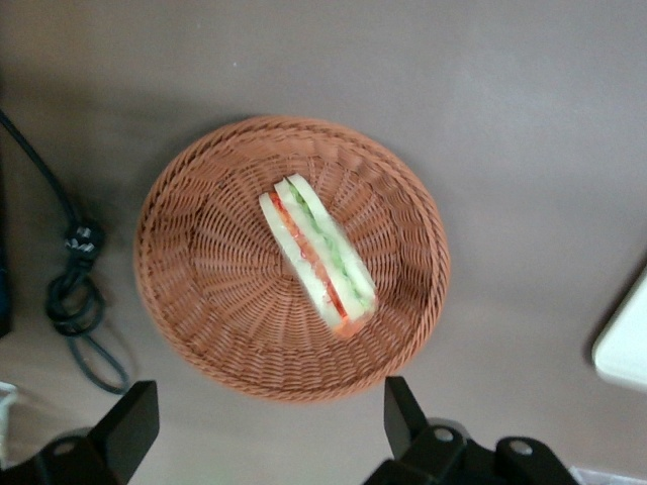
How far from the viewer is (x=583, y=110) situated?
360 millimetres

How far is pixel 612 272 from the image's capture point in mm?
419

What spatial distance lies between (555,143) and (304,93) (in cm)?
24.2

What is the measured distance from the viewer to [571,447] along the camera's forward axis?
50.9 cm

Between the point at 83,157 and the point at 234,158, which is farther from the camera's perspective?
the point at 83,157

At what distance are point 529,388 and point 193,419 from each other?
0.423 metres

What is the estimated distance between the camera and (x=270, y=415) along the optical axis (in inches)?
19.57

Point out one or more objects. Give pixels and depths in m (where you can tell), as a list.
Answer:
- sandwich (317, 266): 0.309 m
- cream-beige tray (626, 338): 0.444 m
- round reddish-brown woven basket (182, 302): 0.403 m
- looped black cable (72, 294)

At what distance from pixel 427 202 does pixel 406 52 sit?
135mm

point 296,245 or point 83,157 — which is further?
point 83,157

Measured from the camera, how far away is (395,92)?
0.357 meters

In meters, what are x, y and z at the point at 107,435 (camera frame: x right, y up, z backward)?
(-0.062, -0.054, -0.110)

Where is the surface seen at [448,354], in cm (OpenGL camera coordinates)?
(14.3, -12.5, -46.0)

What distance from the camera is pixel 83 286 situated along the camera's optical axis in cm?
42.7

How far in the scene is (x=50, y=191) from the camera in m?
0.394

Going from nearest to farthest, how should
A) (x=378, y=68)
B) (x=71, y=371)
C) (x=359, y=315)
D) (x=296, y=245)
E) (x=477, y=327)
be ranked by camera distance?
(x=359, y=315), (x=296, y=245), (x=378, y=68), (x=477, y=327), (x=71, y=371)

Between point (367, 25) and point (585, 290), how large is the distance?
357mm

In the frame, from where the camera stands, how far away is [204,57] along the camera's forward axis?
34.8 centimetres
